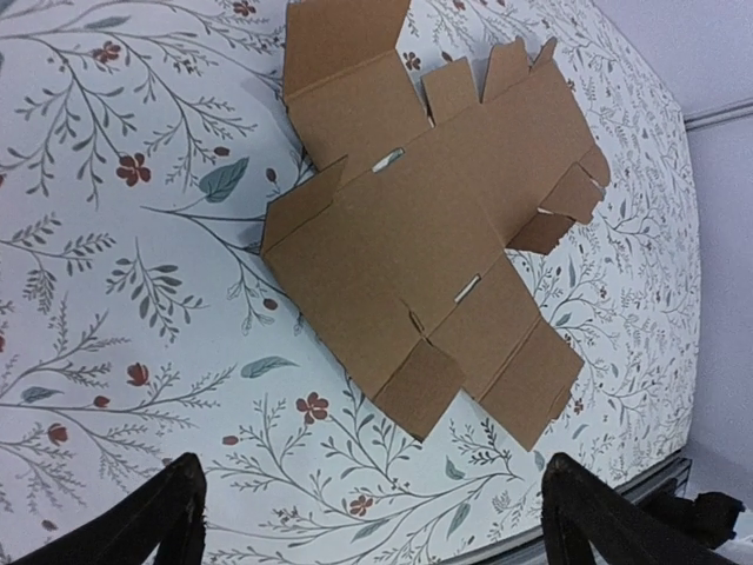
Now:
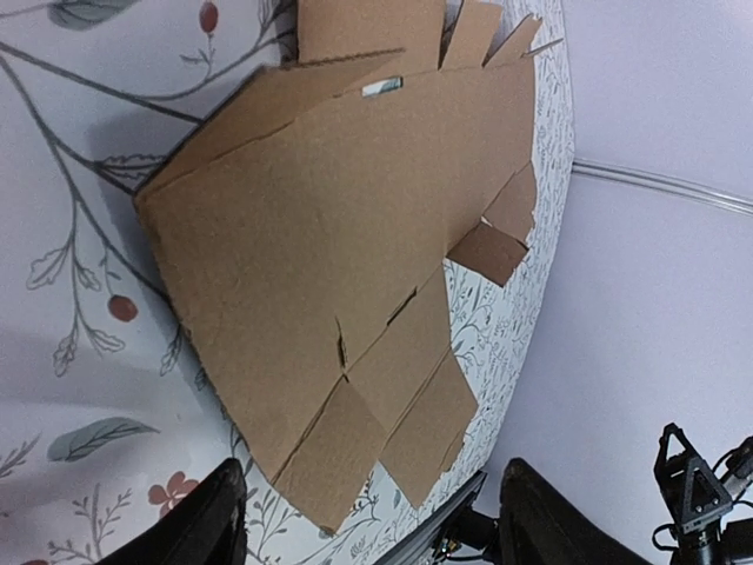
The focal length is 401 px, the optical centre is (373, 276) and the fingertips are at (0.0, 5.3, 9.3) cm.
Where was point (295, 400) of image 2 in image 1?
[380, 350]
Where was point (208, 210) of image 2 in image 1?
[295, 254]
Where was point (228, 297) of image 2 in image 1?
[320, 293]
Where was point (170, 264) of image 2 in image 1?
[283, 281]
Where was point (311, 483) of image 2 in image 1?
[401, 403]
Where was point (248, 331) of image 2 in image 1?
[337, 310]
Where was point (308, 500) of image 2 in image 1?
[399, 414]
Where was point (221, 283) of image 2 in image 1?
[313, 286]
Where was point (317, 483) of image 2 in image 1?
[405, 403]
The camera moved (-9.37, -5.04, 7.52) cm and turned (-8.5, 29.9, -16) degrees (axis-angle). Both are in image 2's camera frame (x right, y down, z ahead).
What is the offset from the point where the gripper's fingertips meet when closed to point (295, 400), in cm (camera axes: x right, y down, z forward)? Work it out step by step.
In image 1: (380, 350)
Lens distortion: small
Without the rotation = (380, 350) rotated by (8.5, -29.9, 16) degrees = (140, 262)
Disparity in x = 140 − 295 = -155 px
Pixels from centre = 140 − 373 = -233 px
Depth = (focal length × move right − pixels from centre × move ahead) / disparity = (401 × (-9.37) − (-233) × 7.52) / (-155) = (-3757.37 − (-1752.16)) / (-155) = -2005.21 / (-155) = 12.9 cm
Right of the camera ≈ -2.7 cm
Down from the camera ≈ 4.2 cm
Offset = (right, down, depth) − fingertips = (-2.7, 4.2, 12.9) − (0.0, 5.3, 9.3) = (-2.7, -1.1, 3.6) cm
Between the fingers? no
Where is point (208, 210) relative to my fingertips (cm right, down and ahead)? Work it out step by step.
In image 1: (295, 254)
Lens distortion: small
Without the rotation = (295, 254) rotated by (8.5, -29.9, 16) degrees = (46, 113)
Disparity in x = 46 − 208 = -162 px
Pixels from centre = 46 − 373 = -327 px
Depth = (focal length × move right − pixels from centre × move ahead) / disparity = (401 × (-9.37) − (-327) × 7.52) / (-162) = (-3757.37 − (-2459.04)) / (-162) = -1298.33 / (-162) = 8.0 cm
Right of the camera ≈ -3.5 cm
Down from the camera ≈ -1.4 cm
Offset = (right, down, depth) − fingertips = (-3.5, -1.4, 8.0) − (0.0, 5.3, 9.3) = (-3.5, -6.7, -1.3) cm
Between the fingers? no
